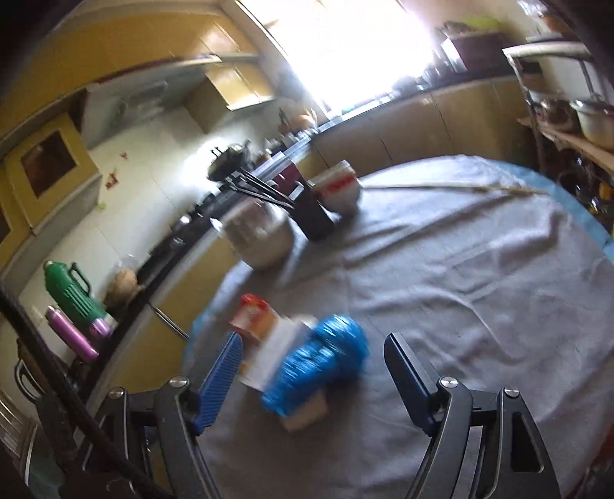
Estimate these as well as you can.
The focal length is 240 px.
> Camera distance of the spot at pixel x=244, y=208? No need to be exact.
That's 518 millimetres.
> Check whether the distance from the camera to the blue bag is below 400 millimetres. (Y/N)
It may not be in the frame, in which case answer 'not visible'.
Y
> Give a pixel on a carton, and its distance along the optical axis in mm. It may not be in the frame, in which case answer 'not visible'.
x=255, y=317, 299 millimetres
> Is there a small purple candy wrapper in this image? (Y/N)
N
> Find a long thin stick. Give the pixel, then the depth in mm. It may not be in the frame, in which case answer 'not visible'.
x=453, y=186, 400 millimetres
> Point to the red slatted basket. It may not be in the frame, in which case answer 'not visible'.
not visible
